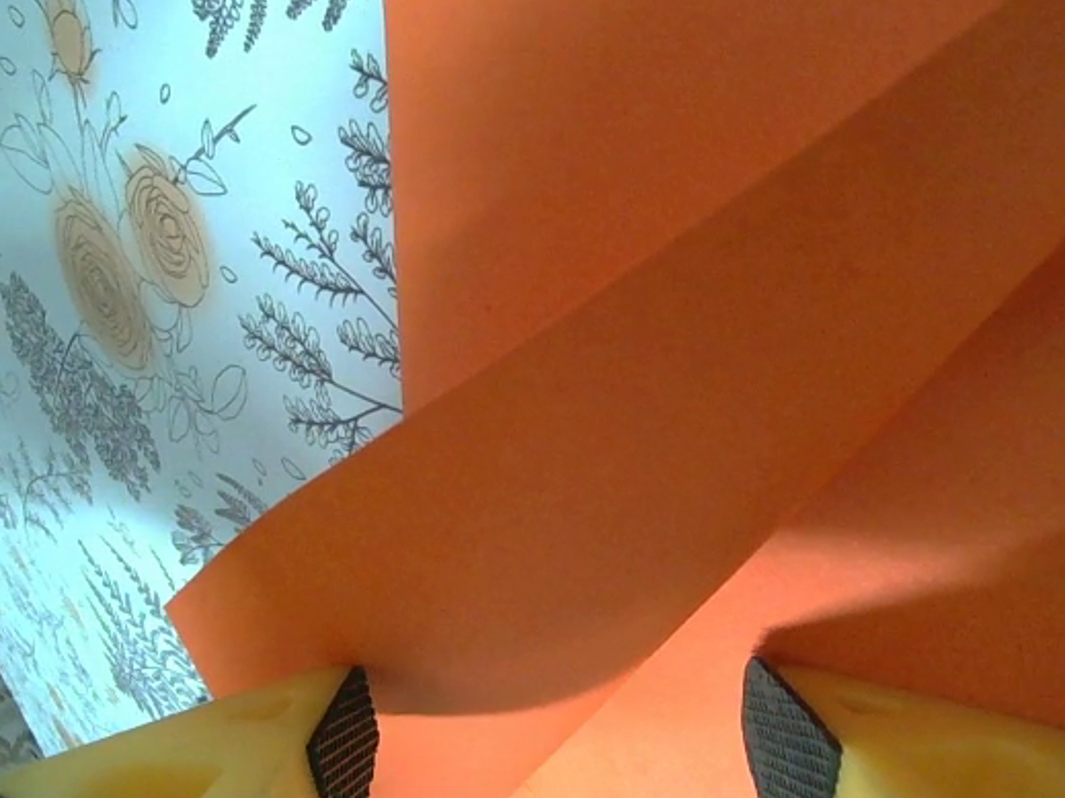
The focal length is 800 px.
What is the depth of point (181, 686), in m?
0.260
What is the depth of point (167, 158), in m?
0.135
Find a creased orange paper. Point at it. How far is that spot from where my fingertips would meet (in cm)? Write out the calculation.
Where the fingertips would meet: pixel (570, 698), depth ≈ 9.3 cm
Creased orange paper: pixel (520, 542), depth ≈ 8.6 cm
Forward = object depth - fingertip depth = 8.6 - 9.3 = -0.7 cm
Right of the fingertips ≈ -0.5 cm
Down from the fingertips ≈ -2.0 cm
Distance = √(forward² + right² + down²) = √((-0.7)² + (-0.5)² + (-2.0)²) = 2.2 cm
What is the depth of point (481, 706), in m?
0.100
